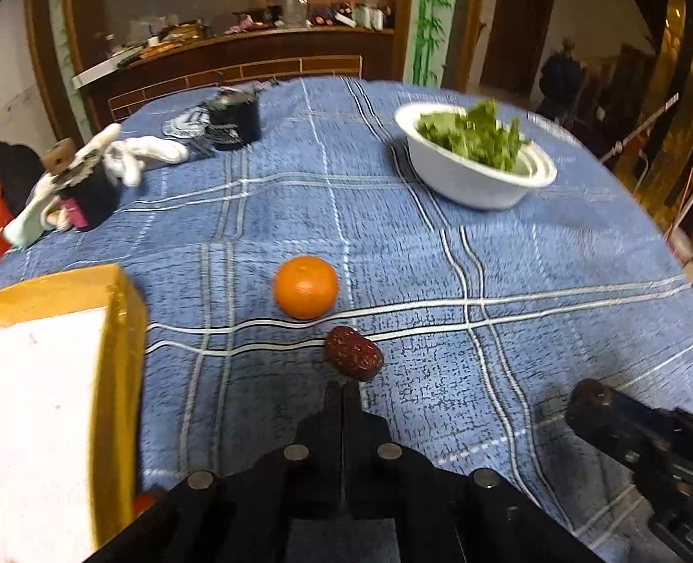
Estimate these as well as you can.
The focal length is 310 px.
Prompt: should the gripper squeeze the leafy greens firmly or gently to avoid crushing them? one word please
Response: gently

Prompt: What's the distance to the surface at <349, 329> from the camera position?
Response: 0.155 metres

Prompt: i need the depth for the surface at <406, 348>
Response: 0.160 metres

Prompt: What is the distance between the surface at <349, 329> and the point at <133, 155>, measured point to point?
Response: 0.268 metres

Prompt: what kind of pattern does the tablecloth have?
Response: white crisscrossing lines on blue

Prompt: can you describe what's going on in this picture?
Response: a black gripper is reaching over a cloth-covered table with a small wrinkly dark red fruit right in front of it and an orange just beyond. there's a white bowl of leafy greens toward the back and a yellow-edged box or tray on the left. behind the table you can see a wooden counter with lots of small items on it.

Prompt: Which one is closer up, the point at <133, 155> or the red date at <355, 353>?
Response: the red date

